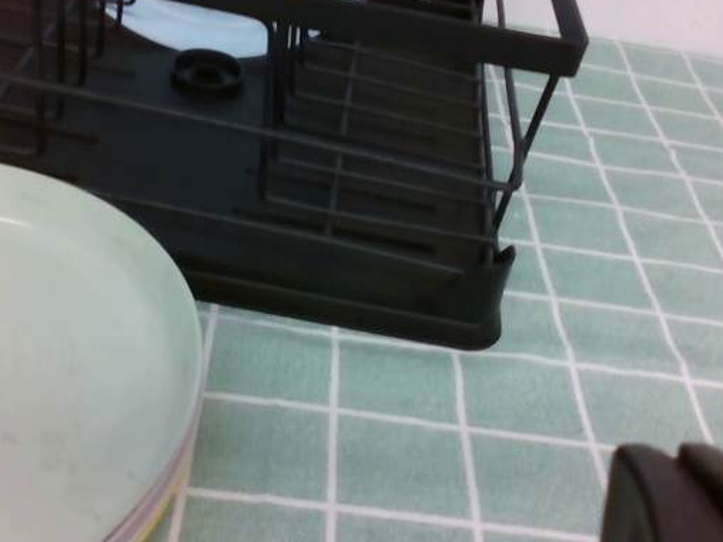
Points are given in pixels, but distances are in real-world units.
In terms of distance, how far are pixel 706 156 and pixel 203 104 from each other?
10.84 inches

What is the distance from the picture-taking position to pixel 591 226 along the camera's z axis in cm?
41.7

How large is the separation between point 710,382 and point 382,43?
0.195m

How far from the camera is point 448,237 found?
0.379m

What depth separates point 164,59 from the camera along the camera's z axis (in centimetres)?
43.7

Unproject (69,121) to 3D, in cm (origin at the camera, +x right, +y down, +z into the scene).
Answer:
(-13.3, -6.8, 38.7)

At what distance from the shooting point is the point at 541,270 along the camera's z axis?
15.15 inches

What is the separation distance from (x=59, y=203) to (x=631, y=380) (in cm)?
22.8

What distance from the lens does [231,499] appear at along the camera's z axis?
0.269 meters

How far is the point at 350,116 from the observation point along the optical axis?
0.435 metres

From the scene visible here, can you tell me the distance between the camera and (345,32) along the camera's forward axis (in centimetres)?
26.5

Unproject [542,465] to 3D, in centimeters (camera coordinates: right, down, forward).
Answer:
(6.3, 6.8, 30.5)

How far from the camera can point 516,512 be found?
288 mm

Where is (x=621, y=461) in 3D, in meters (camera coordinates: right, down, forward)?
(0.032, 0.024, 0.111)

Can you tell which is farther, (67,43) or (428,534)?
(67,43)

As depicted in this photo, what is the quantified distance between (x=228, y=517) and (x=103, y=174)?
169 mm

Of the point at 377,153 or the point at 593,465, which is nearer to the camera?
the point at 593,465

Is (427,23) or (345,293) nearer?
(427,23)

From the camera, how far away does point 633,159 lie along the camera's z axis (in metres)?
0.469

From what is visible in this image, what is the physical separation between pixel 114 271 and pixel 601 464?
184 millimetres

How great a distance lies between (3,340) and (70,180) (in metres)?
0.099
